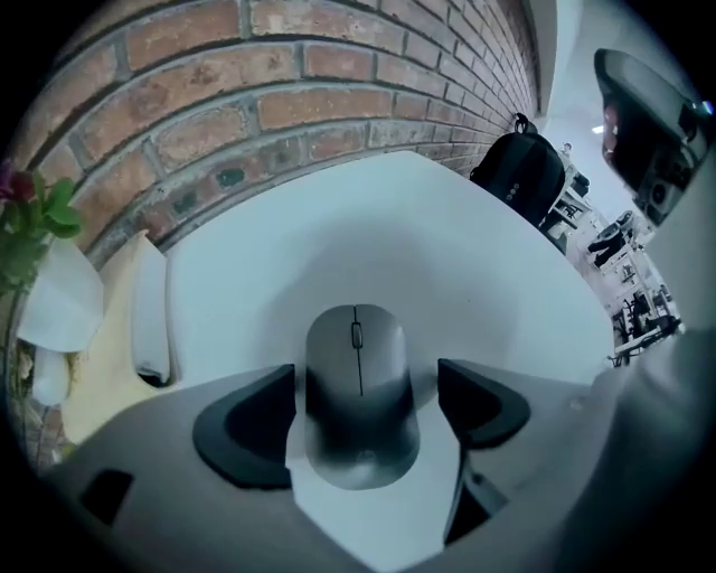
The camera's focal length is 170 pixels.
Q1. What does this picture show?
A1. A fisheye view of a gripper's two dark-tipped fingers on either side of a grey computer mouse on a white surface, with a brick wall, a plant and a black backpack around it.

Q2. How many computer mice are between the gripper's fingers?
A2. Just one.

Q3. Say which is nearer to the lens: the spot at pixel [405, 157] or the mouse near [359, 354]. Answer in JSON.
A3. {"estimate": "mouse near [359, 354]"}

Q4. The table near [446, 259] — depth (inches)? Answer in JSON.
A4. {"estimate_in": 6.3}

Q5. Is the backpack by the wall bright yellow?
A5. No, it's black.

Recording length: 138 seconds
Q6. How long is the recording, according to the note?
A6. The recording is 138 seconds long.

